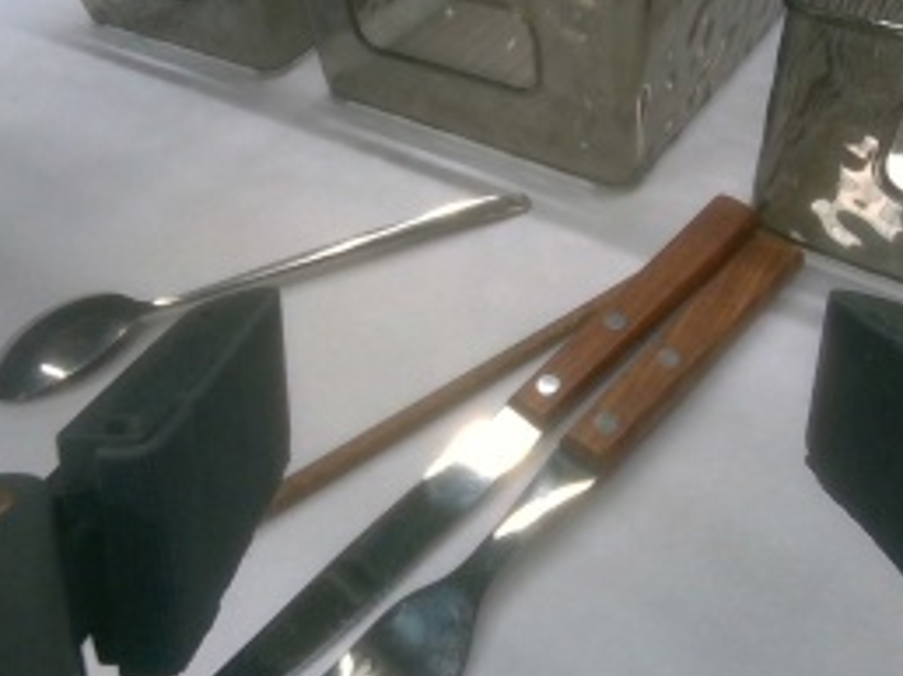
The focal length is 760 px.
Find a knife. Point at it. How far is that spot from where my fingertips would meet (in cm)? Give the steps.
Where the fingertips would meet: at (538, 325), depth ≈ 11.2 cm
Knife: at (491, 443), depth ≈ 20.1 cm
Forward = object depth − fingertip depth = 20.1 − 11.2 = 8.9 cm
Right of the fingertips ≈ -0.5 cm
Down from the fingertips ≈ 3.6 cm
Straight-line distance = √(forward² + right² + down²) = √(8.9² + (-0.5)² + 3.6²) = 9.6 cm
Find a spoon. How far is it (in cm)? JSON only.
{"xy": [78, 330], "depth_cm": 24.6}
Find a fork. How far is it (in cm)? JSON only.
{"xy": [404, 660], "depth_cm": 16.3}
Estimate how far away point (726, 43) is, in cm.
28.5
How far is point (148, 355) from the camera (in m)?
0.080
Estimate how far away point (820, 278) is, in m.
0.228
